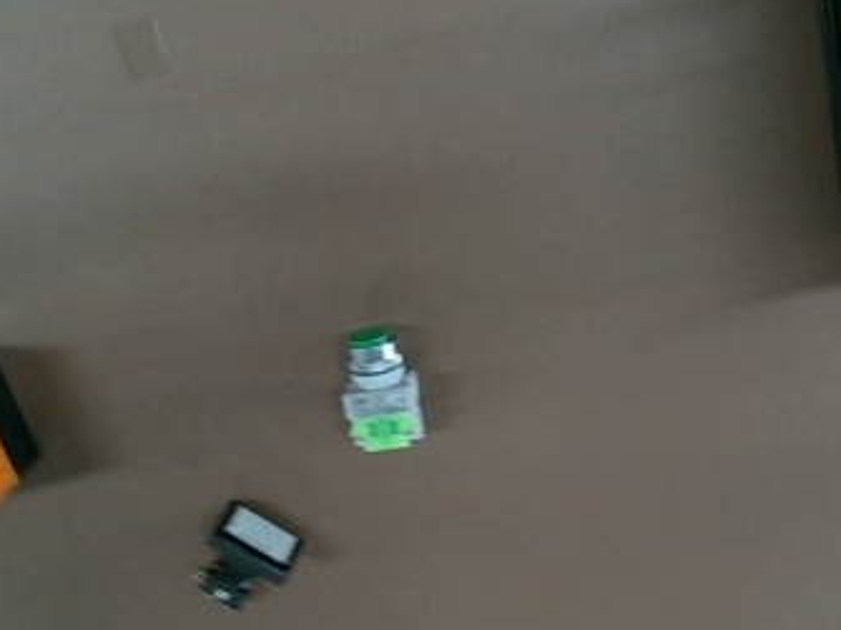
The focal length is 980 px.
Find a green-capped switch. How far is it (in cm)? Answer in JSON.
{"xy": [385, 395], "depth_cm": 53.2}
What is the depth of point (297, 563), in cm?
59.4
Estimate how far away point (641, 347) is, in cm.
54.3
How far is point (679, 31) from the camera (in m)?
0.494
